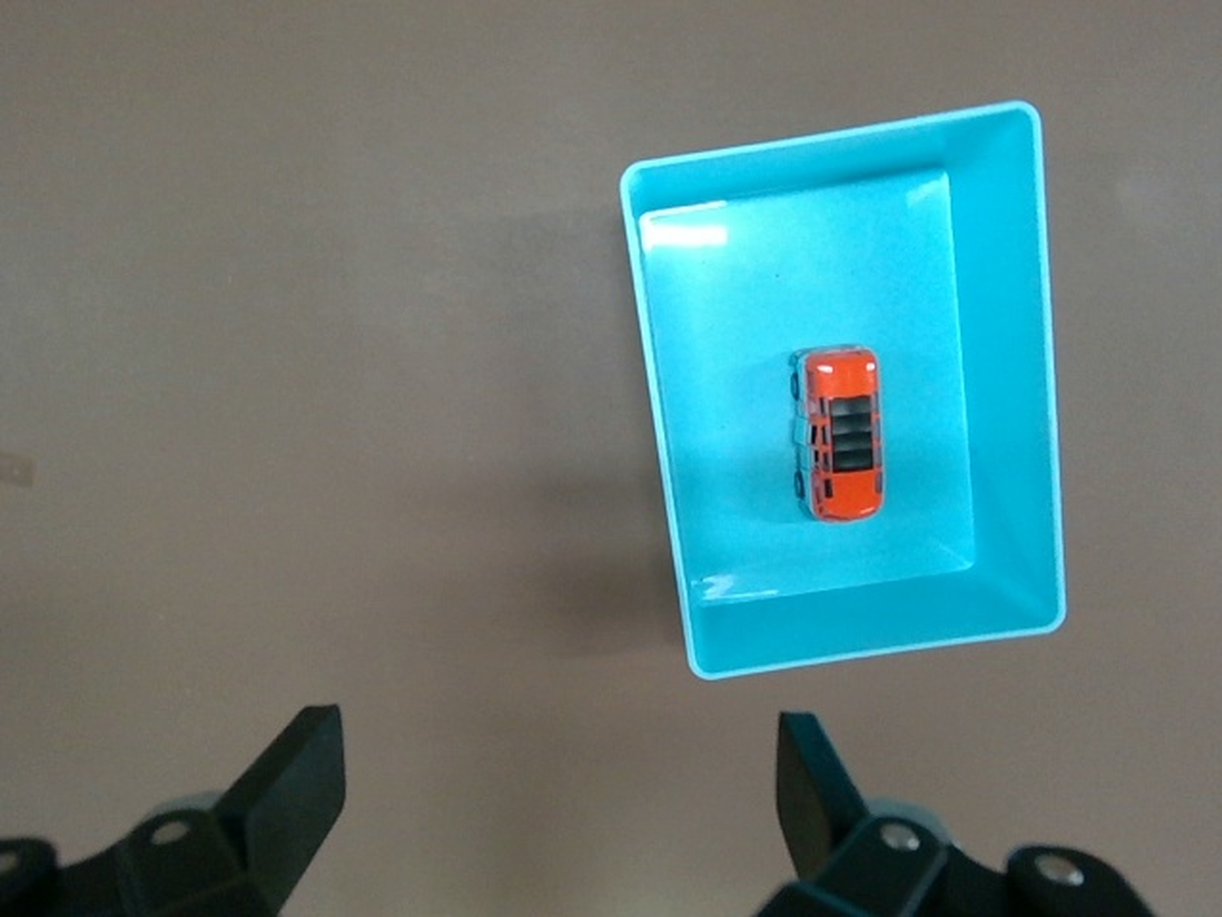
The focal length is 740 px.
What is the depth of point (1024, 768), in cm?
58.6
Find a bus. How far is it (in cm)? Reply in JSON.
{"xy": [841, 432], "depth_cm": 48.7}
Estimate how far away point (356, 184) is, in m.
0.53
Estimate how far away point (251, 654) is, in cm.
58.3
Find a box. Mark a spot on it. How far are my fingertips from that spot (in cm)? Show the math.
Where the fingertips would meet: pixel (567, 730), depth ≈ 16.4 cm
Box: pixel (1012, 365), depth ≈ 47.0 cm
Forward = object depth − fingertip depth = 47.0 − 16.4 = 30.6 cm
Right of the fingertips ≈ 26.5 cm
Down from the fingertips ≈ -12.1 cm
Distance = √(forward² + right² + down²) = √(30.6² + 26.5² + (-12.1)²) = 42.2 cm
